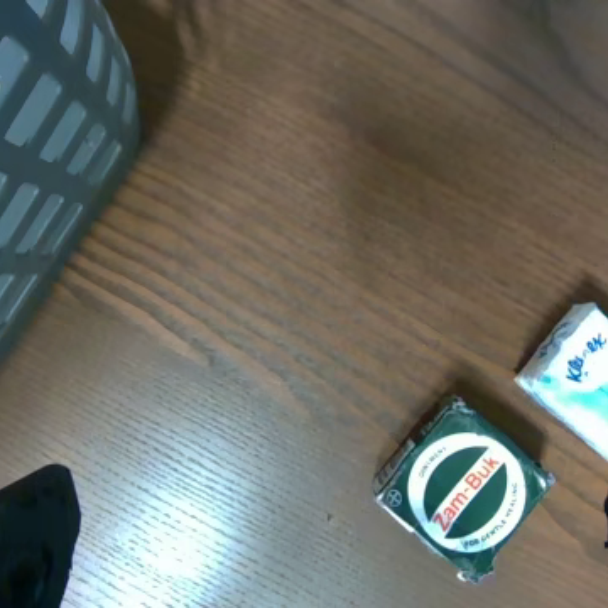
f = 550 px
To be in line with the green Zam-Buk tin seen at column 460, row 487, the fingertips should slide 6 cm right.
The forward offset of the green Zam-Buk tin from the gripper's fingertips along the tool axis is 13 cm.
